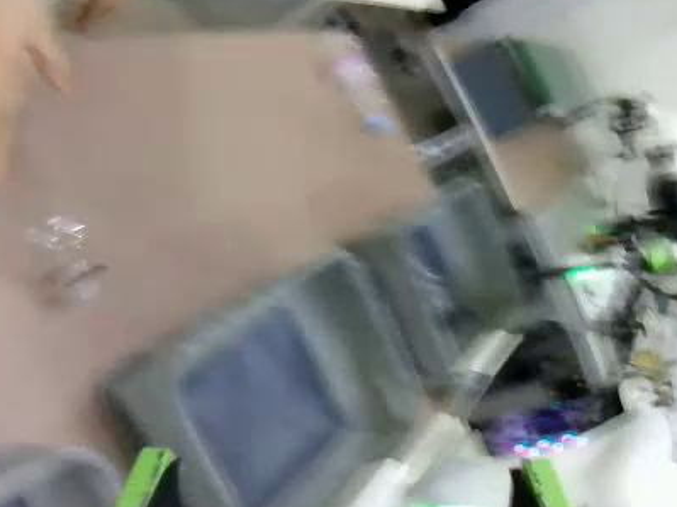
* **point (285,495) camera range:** 0.576 m.
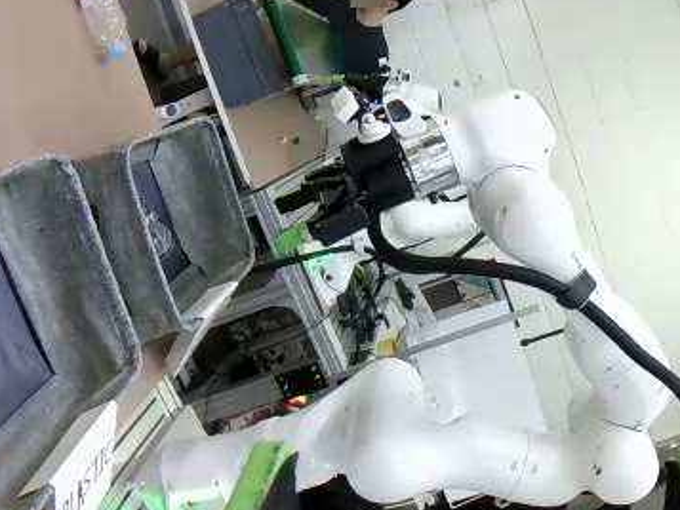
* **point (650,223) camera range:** 3.619 m.
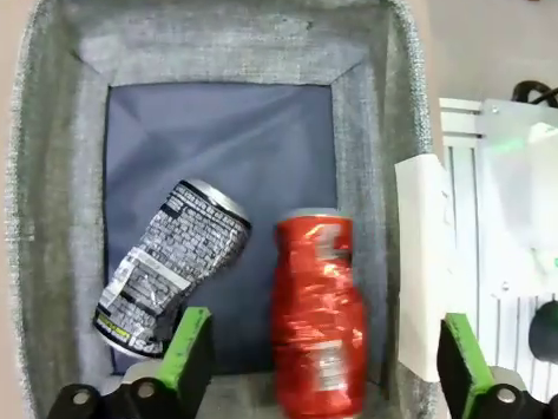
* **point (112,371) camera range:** 0.264 m.
